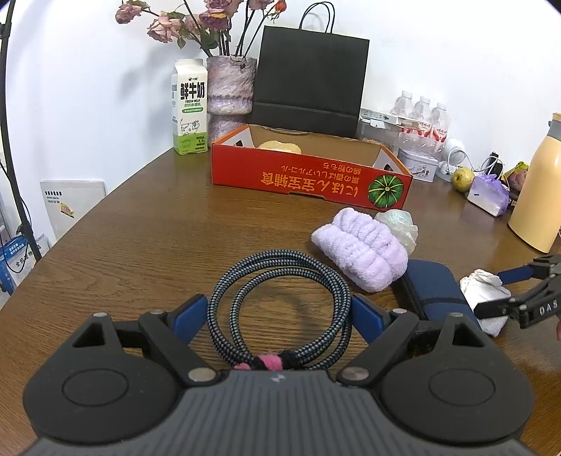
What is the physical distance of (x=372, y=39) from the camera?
54.0 cm

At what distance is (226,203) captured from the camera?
1.239 ft

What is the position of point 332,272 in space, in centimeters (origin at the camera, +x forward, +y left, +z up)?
(16.1, -3.4, -2.4)

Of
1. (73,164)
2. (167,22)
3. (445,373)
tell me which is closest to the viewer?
(445,373)

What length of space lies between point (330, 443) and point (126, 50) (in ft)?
3.05

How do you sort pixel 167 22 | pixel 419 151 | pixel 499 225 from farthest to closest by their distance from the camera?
pixel 419 151 → pixel 499 225 → pixel 167 22

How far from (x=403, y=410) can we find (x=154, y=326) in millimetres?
82

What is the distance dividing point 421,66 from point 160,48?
0.76m

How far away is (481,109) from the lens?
594mm

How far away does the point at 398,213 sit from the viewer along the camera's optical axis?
269mm

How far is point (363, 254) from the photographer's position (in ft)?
0.74

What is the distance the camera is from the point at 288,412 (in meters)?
0.05

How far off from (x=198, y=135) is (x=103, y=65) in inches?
19.27

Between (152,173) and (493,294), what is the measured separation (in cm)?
59.2

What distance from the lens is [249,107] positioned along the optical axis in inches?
22.62

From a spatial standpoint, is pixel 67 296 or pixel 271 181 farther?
pixel 271 181

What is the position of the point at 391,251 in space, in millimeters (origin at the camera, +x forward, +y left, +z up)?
(224, -103, -16)

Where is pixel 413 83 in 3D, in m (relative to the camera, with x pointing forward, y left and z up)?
(0.595, -0.389, 0.435)

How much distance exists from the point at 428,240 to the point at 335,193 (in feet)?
0.54

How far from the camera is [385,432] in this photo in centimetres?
3.8

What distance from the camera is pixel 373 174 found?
0.38 meters

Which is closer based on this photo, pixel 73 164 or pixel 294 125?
pixel 294 125

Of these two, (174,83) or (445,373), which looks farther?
(174,83)
